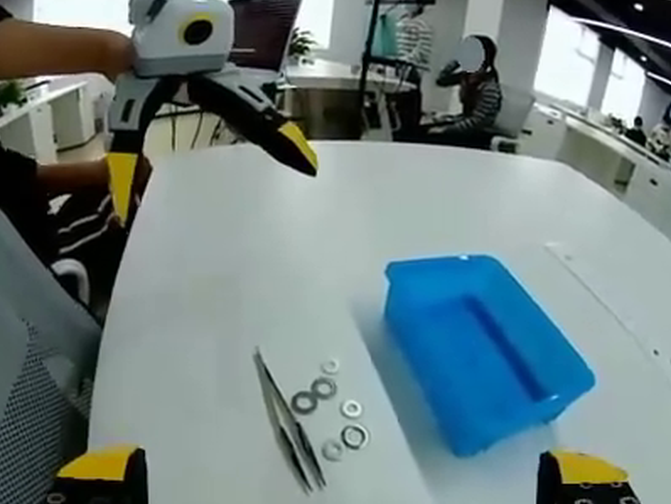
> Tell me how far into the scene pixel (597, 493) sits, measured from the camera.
5.9 centimeters
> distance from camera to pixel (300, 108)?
307.1 centimeters
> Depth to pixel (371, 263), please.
39.0 centimeters
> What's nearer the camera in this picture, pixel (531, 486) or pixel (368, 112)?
pixel (531, 486)
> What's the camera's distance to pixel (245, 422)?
21.9 centimeters
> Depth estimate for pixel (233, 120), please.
27.4 centimeters
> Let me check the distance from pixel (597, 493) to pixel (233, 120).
31.7 centimeters
